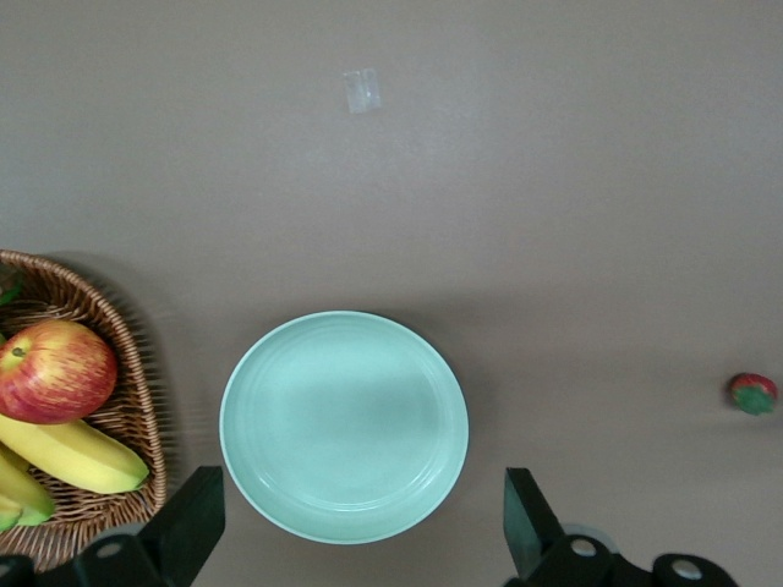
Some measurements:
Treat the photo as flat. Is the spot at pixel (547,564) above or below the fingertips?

Below

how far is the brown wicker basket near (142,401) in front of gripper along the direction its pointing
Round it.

0.20 m

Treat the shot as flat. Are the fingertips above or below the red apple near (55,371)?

Below

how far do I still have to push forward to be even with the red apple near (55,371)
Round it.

0.15 m

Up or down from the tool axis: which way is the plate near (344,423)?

Down

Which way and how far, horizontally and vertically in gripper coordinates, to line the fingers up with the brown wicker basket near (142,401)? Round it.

Left 0.18 m / down 0.03 m

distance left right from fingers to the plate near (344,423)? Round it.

Left 0.03 m

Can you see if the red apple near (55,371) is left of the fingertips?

Yes

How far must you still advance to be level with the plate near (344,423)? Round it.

0.23 m

